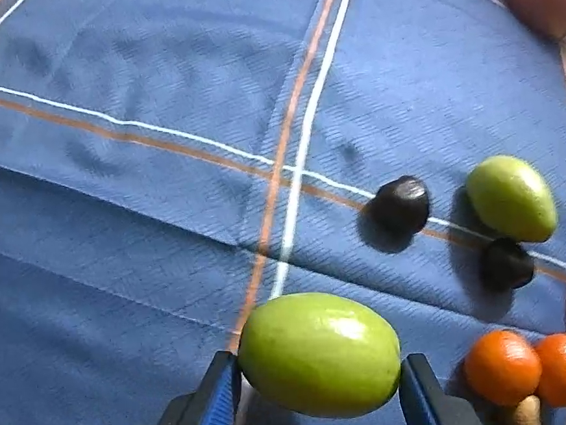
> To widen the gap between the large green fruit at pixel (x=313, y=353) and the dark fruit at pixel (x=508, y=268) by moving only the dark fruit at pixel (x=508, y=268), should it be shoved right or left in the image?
right
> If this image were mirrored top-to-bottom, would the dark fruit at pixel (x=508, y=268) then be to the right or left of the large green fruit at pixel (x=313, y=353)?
right
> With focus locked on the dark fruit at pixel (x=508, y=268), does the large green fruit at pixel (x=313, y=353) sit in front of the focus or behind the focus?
in front of the focus
